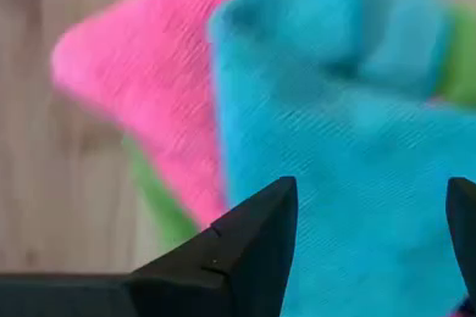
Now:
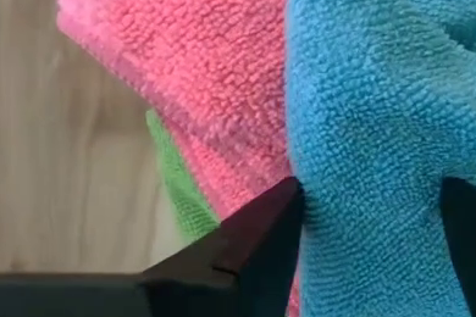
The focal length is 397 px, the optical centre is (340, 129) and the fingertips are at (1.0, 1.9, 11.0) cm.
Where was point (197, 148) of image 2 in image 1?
[160, 160]
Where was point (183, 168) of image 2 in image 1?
[152, 174]
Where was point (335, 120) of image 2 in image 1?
[249, 140]
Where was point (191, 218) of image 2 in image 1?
[164, 208]
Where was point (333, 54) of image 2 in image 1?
[244, 97]
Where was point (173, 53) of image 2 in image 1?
[139, 96]
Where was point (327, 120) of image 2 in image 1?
[244, 140]
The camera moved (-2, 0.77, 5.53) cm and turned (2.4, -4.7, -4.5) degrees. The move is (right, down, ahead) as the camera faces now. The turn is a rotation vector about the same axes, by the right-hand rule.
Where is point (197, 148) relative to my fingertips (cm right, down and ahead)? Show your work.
In image 1: (160, 160)
Lens distortion: small, but there's too little parallax to triangulate reliably
Depth by eye ~ 11.2 cm
Right of the camera = (x - centre x) * depth / focal length = (197 - 340) * 11.2 / 397 = -4.0 cm
Down from the camera = (y - centre y) * depth / focal length = (148 - 129) * 11.2 / 397 = 0.5 cm
Offset = (right, down, depth) - fingertips = (-4.0, 0.5, 11.2) - (1.0, 1.9, 11.0) = (-5.0, -1.4, 0.2) cm
Between the fingers? no
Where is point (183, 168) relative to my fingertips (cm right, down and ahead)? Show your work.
In image 1: (152, 174)
Lens distortion: small
Corrected for the turn = (152, 174) rotated by (-2.4, 4.7, 4.5) degrees = (186, 176)
Parallax in y = 176 - 168 = 8 px, too small to triangulate
Depth by eye ~ 13.9 cm
Right of the camera = (x - centre x) * depth / focal length = (183 - 340) * 13.9 / 397 = -5.5 cm
Down from the camera = (y - centre y) * depth / focal length = (168 - 129) * 13.9 / 397 = 1.4 cm
Offset = (right, down, depth) - fingertips = (-5.5, 1.4, 13.9) - (1.0, 1.9, 11.0) = (-6.5, -0.5, 2.9) cm
Between the fingers? no
